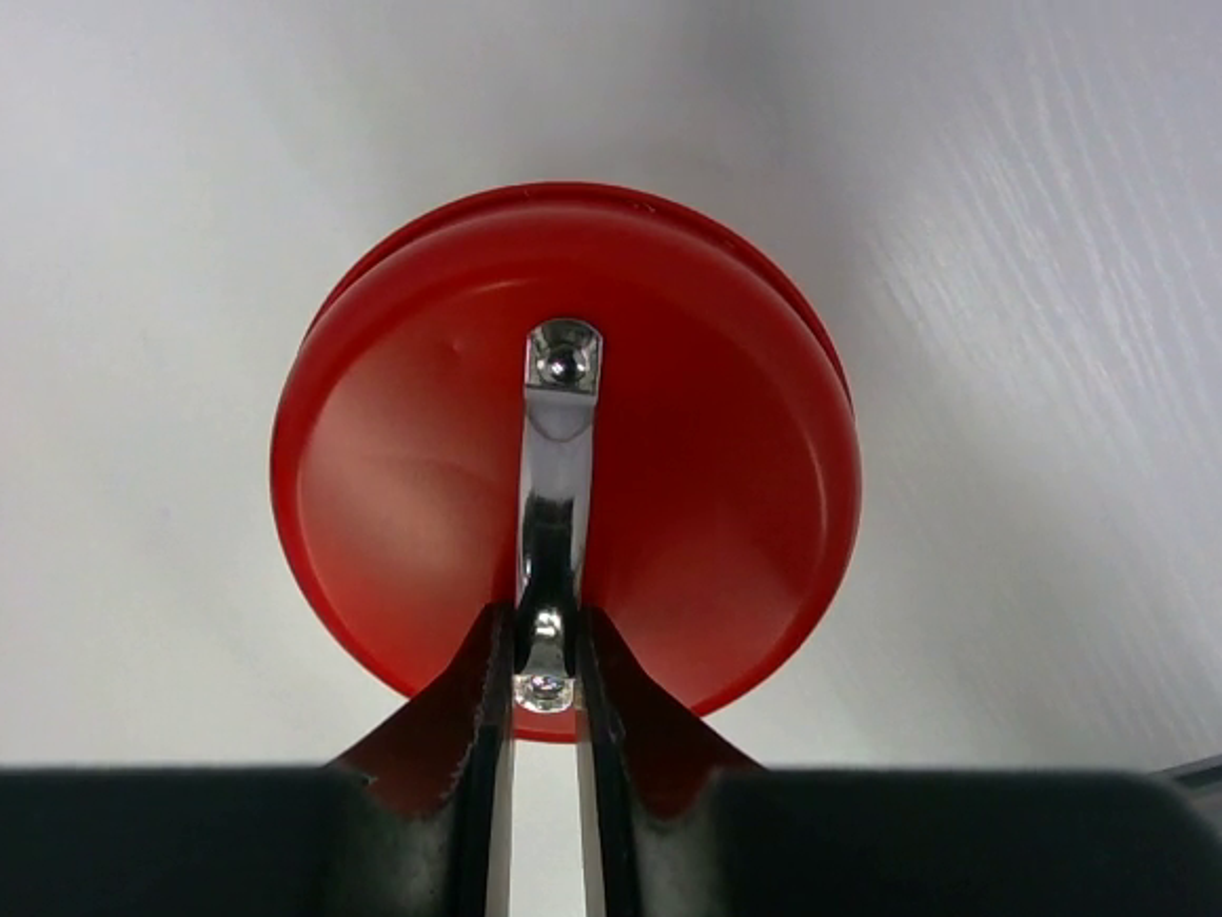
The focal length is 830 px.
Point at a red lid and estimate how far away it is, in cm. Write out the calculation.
Pixel: (727, 475)
Edge pixels: (276, 424), (858, 462)
Size in the image = √((858 - 276)² + (462 - 424)²) = 583 px
Real size ≈ 9.9 cm
Depth = focal length × real size / size in the image = 830 × 9.9 / 583 = 14.1 cm
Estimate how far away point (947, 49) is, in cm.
19.5
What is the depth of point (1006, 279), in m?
0.211
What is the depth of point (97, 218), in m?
0.272
